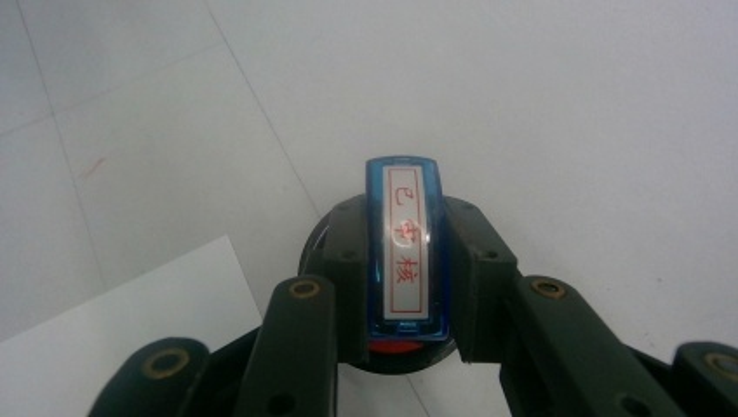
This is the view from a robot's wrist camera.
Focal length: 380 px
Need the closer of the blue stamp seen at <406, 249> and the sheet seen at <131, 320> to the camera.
The blue stamp is in front.
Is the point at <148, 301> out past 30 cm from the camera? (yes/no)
no
